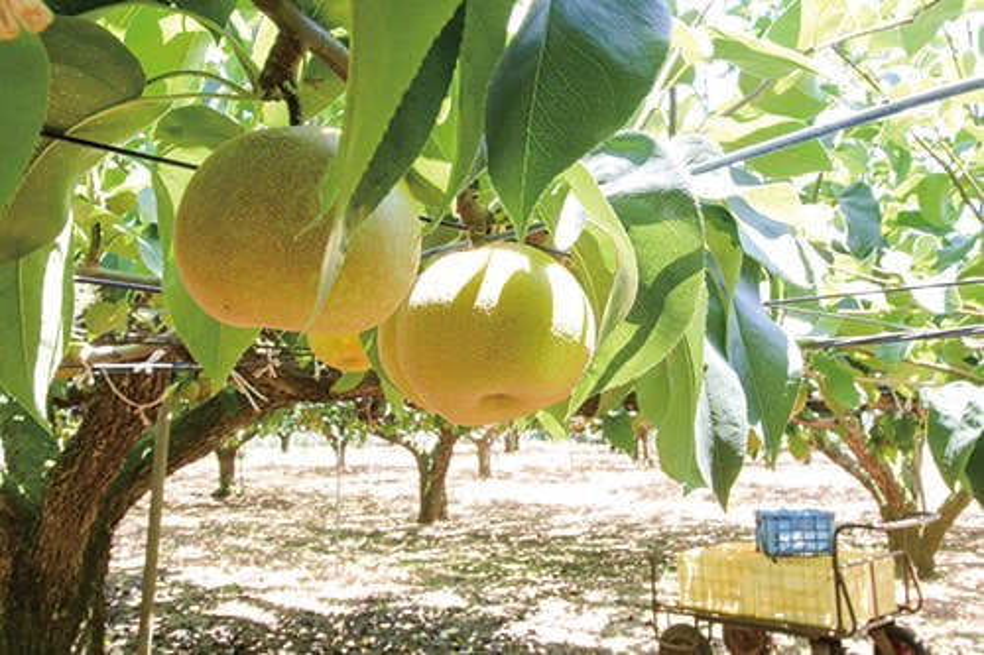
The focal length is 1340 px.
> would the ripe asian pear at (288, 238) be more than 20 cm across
No.
